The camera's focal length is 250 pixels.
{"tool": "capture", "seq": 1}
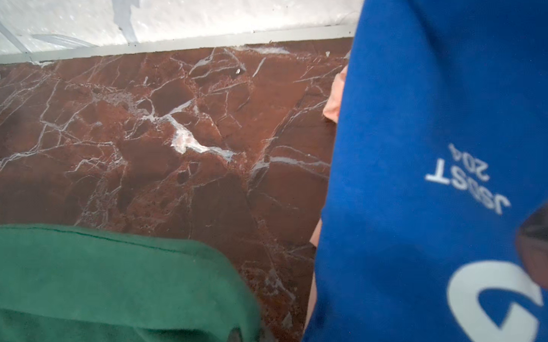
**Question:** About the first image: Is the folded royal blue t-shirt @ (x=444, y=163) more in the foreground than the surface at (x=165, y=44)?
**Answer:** Yes.

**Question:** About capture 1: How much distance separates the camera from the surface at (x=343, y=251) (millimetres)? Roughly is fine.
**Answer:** 101 mm.

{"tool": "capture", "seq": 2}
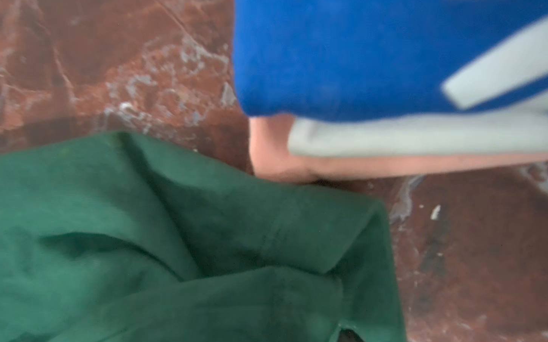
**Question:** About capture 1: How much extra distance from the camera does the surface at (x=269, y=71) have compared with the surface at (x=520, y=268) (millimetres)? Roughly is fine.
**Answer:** 159 mm.

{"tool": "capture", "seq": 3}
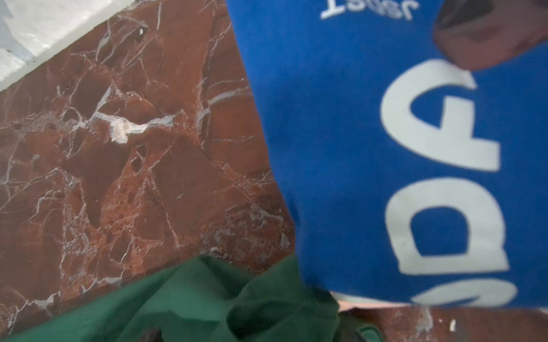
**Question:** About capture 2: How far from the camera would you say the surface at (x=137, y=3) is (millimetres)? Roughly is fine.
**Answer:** 117 mm.

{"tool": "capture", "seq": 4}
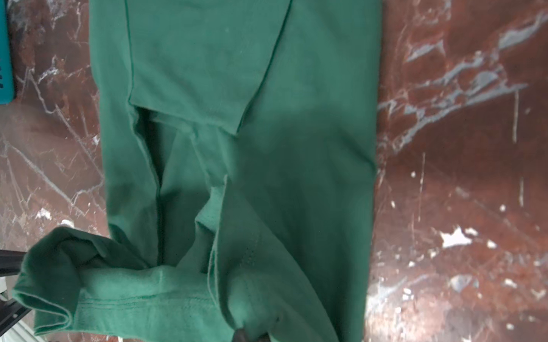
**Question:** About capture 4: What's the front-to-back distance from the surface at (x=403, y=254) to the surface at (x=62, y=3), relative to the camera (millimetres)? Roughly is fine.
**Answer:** 124 mm.

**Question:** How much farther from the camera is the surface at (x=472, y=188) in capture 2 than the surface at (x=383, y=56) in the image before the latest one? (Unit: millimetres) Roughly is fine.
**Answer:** 29 mm.

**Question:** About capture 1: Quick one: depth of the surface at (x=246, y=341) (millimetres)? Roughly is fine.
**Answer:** 82 mm.

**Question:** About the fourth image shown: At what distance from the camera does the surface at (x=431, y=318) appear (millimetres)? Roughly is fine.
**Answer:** 152 mm.

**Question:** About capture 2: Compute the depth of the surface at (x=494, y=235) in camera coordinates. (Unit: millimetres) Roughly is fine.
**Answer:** 104 mm.

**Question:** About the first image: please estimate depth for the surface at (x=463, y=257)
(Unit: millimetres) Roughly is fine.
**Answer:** 80 mm.

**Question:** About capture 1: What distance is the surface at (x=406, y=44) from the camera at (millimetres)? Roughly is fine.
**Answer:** 97 mm.

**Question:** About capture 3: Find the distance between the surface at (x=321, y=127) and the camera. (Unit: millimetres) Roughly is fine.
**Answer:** 84 mm.

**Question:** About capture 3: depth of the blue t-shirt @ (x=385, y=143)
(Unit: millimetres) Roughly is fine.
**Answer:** 76 mm.

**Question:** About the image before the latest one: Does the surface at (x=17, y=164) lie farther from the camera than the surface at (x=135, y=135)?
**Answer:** Yes.

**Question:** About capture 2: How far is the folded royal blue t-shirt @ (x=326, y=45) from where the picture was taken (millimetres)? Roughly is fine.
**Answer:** 47 mm.

